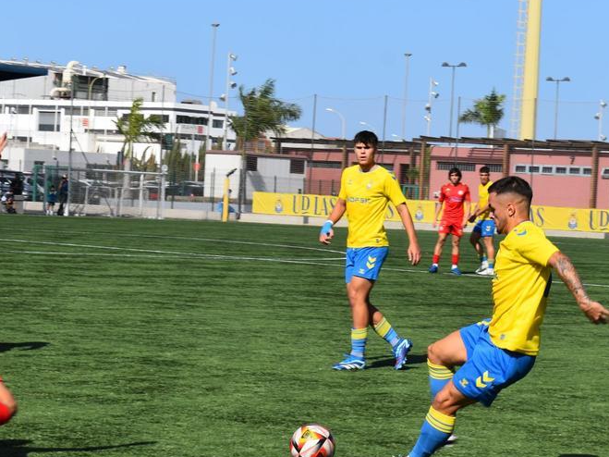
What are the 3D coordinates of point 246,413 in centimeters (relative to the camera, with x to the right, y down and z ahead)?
(-39, 125, 850)

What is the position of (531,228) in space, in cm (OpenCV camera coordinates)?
(119, 0, 653)

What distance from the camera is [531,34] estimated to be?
69.1m

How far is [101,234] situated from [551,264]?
28.0 m

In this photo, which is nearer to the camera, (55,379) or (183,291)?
(55,379)

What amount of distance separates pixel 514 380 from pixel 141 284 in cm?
1215

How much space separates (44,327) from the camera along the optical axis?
42.4ft

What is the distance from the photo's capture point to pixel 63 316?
13930 mm

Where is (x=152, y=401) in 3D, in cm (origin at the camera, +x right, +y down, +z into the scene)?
(-106, 121, 883)

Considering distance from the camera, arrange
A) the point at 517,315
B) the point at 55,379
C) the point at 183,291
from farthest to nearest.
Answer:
the point at 183,291, the point at 55,379, the point at 517,315

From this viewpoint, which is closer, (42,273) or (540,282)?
(540,282)

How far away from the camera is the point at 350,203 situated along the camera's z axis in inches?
447

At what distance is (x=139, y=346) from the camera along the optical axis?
11.7 m

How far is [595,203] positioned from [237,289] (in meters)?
49.7

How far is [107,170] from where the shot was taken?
184ft

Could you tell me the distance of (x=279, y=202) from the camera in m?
58.0

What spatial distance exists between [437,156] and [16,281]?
170ft

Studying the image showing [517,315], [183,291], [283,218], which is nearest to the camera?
[517,315]

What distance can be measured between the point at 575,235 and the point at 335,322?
129 feet

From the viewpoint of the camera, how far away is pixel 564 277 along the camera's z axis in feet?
20.7

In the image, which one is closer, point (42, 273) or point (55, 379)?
point (55, 379)

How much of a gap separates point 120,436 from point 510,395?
333cm

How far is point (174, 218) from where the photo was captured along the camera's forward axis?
54.6 m
